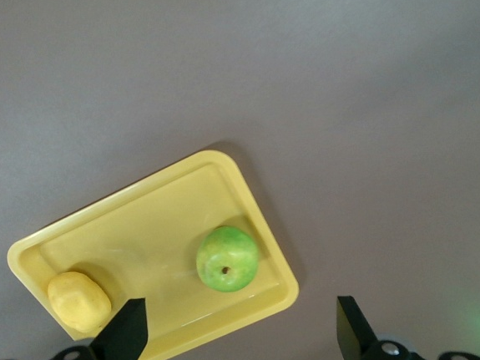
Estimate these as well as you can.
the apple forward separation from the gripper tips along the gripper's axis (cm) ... 22.6
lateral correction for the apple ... left
